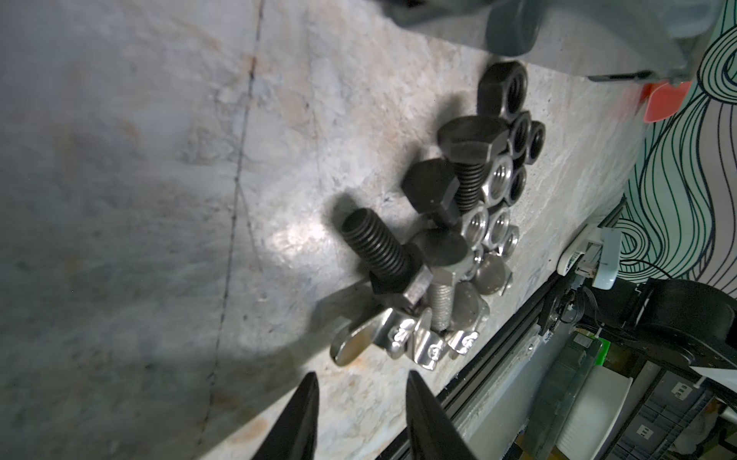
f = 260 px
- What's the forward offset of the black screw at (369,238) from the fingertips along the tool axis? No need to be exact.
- Roughly 1 cm ahead of the tips.
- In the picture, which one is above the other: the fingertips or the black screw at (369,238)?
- In the picture, the black screw at (369,238) is above the fingertips.
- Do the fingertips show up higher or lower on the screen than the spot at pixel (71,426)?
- The fingertips are higher in the picture.
